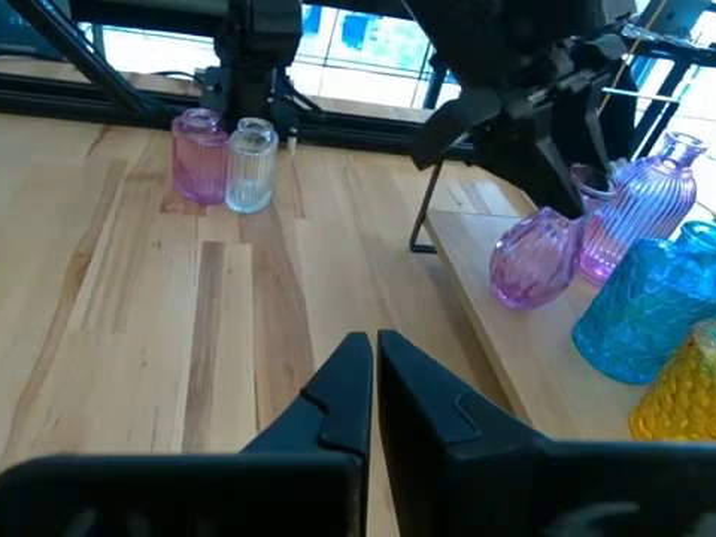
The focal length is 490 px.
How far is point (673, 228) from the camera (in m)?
0.383
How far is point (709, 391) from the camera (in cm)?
25.8
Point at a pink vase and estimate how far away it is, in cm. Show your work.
Pixel: (200, 136)
Edges: (199, 109), (199, 202)
Size in pixels = 202 − 109 = 93 px
True size ≈ 8.9 cm
Distance from the camera = focal length × true size ÷ size in pixels = 490 × 8.9 ÷ 93 = 46.9 cm
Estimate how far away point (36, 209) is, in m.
0.437
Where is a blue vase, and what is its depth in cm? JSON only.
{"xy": [686, 281], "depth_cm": 30.2}
